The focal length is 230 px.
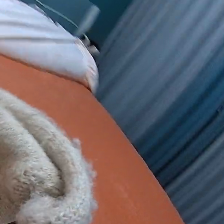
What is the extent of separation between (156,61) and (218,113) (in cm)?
71.2

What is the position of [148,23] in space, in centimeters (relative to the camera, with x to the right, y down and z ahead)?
(39.9, -86.1, 207.9)

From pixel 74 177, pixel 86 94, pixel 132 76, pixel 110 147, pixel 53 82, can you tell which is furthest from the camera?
pixel 132 76

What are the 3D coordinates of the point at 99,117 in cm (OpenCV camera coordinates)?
(-6.7, 3.1, 125.6)

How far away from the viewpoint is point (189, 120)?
1592 mm

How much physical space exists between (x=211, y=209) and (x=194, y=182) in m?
0.224

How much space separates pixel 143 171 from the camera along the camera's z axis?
1095 mm

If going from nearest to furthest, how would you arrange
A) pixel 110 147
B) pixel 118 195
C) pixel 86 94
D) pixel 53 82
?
pixel 118 195 → pixel 110 147 → pixel 53 82 → pixel 86 94

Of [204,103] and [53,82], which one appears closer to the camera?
[53,82]

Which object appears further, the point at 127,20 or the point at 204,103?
the point at 127,20

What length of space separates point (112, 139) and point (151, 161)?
0.657 m

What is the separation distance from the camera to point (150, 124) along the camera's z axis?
5.811ft

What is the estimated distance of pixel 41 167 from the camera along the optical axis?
3.22 inches

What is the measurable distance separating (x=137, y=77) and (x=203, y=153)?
881mm

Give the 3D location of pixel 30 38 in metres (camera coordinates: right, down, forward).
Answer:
(-0.403, -0.400, 1.096)

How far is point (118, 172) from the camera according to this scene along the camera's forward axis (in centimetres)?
84.5

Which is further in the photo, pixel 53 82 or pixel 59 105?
pixel 53 82

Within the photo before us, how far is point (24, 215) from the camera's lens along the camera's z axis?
0.215ft

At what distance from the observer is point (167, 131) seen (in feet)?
5.463

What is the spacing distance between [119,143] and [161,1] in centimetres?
164.0

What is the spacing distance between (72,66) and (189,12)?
123.7 cm

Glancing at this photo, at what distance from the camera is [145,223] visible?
68.9cm

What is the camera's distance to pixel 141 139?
177.1 cm
